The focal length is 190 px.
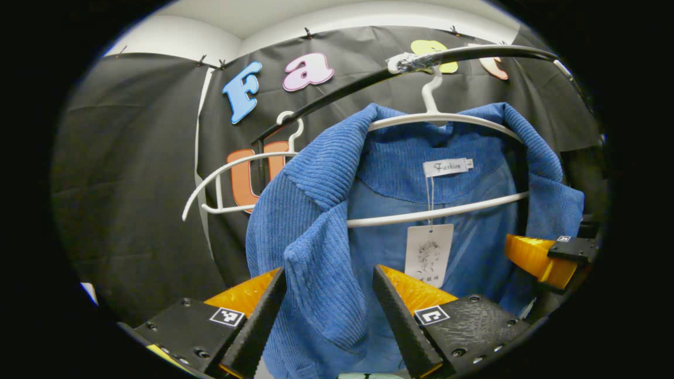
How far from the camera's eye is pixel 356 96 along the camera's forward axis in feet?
1.791

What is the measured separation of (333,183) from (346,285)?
72 millimetres

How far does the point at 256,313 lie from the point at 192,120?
0.931m

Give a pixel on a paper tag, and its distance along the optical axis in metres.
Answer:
(429, 255), 0.148 metres

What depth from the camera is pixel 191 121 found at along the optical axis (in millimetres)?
606

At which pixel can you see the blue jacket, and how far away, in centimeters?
(320, 220), 10.9 centimeters

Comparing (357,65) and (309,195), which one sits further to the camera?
(357,65)

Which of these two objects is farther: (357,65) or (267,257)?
(357,65)

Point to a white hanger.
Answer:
[443, 117]

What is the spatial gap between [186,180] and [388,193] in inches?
31.63

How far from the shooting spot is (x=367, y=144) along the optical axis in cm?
14.2

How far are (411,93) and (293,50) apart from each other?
1.862ft

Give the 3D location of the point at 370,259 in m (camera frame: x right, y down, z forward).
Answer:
(0.030, 0.070, 0.153)

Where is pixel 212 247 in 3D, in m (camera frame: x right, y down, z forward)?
(-0.565, 0.302, 0.682)

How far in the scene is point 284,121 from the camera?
286 mm

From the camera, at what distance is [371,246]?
15.3 centimetres

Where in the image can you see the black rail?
[473,53]

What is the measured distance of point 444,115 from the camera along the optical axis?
0.125m

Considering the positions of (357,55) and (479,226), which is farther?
(357,55)

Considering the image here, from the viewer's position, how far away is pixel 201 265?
0.583m

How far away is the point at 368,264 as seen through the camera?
15.3 cm
